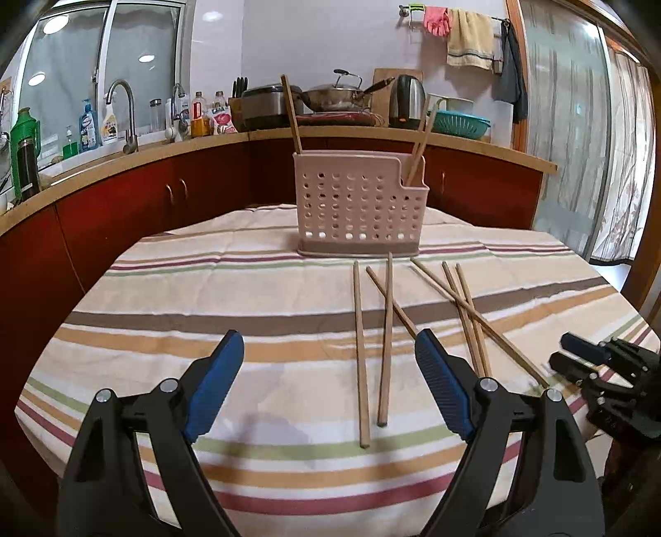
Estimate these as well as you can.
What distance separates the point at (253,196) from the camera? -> About 105.2 centimeters
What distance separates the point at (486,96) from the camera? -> About 86.9 centimeters
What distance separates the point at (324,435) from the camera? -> About 15.2 centimeters
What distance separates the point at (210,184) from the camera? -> About 81.1 centimeters
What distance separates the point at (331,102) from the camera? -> About 90.0 centimeters
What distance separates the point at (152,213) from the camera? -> About 61.9 centimeters
